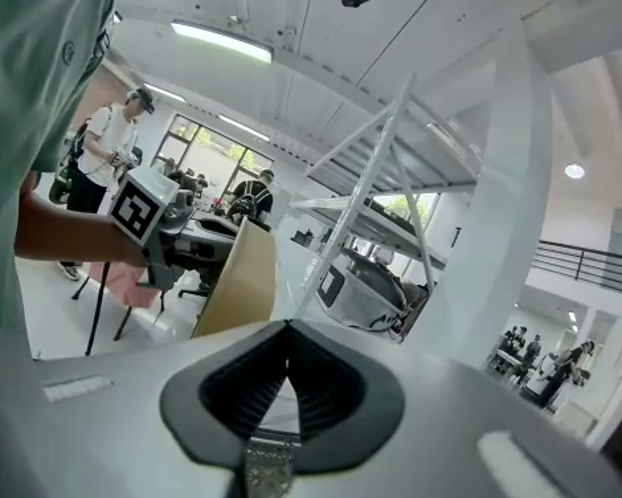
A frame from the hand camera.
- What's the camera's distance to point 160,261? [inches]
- Its depth is about 8.6 in.
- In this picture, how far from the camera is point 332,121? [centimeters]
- 269.1 cm, roughly.
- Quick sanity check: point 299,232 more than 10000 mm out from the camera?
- No
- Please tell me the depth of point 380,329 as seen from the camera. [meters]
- It's roughly 0.849 m from the lens.
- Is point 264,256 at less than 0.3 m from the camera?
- Yes
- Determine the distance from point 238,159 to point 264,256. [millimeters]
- I get 5111 mm.
